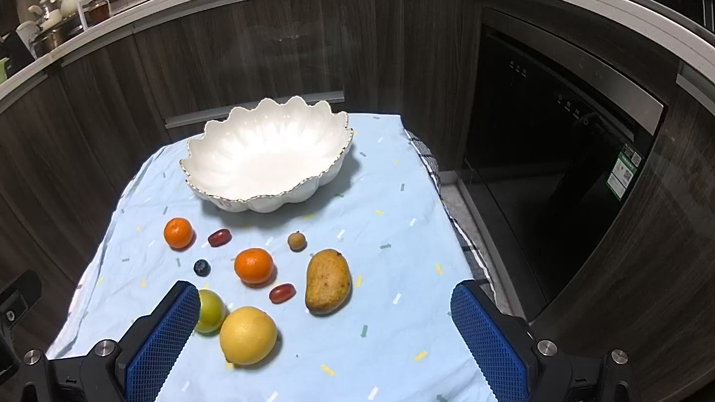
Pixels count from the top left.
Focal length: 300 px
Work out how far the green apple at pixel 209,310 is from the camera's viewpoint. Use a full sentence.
The range from the camera to the green apple at pixel 209,310 is 28.6 cm.
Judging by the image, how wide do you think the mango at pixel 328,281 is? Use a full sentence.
The real width of the mango at pixel 328,281 is roughly 4.9 cm.
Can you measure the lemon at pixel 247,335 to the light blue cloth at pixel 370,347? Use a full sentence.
Between the lemon at pixel 247,335 and the light blue cloth at pixel 370,347, the distance is 12.1 cm.
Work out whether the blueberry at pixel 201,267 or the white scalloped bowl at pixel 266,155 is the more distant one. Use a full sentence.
Of the blueberry at pixel 201,267 and the white scalloped bowl at pixel 266,155, the more distant from the viewpoint is the white scalloped bowl.
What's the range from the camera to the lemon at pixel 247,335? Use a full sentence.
The estimated depth of the lemon at pixel 247,335 from the camera is 25.5 cm.
